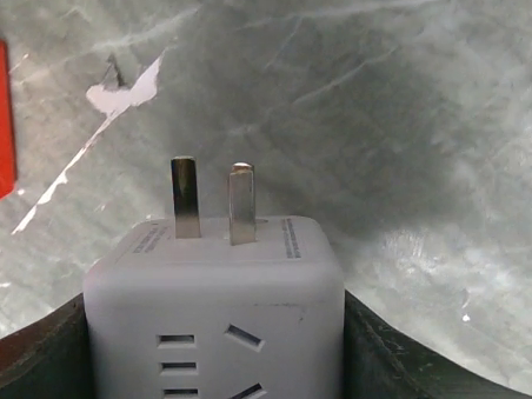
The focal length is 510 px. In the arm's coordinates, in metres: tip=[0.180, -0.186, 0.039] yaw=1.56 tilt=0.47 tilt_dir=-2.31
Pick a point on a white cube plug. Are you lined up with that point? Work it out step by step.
White cube plug: at (213, 293)
Spot straight below the gripper: (227, 294)
Gap right in the picture ≈ 0.013 m, after correcting for the viewing angle (in raw pixels, the point is left of the landing spot)
Gap up in the picture ≈ 0.029 m
Picture right, in the arm's axes = (cos(yaw), sin(yaw)) = (cos(1.56), sin(1.56)) = (0.011, 1.000)
Picture up, in the arm's axes = (-sin(yaw), cos(yaw)) = (-1.000, 0.011)
Move = gap right × picture right + gap up × picture up = 0.013 × (0.011, 1.000) + 0.029 × (-1.000, 0.011) = (-0.029, 0.013) m
New position = tip + move = (0.180, -0.186) + (-0.029, 0.013) = (0.151, -0.173) m
Distance to move = √((-0.029)² + 0.013²) = 0.032 m
Lined up (within 0.02 m)? 0.032 ≥ 0.02, so no
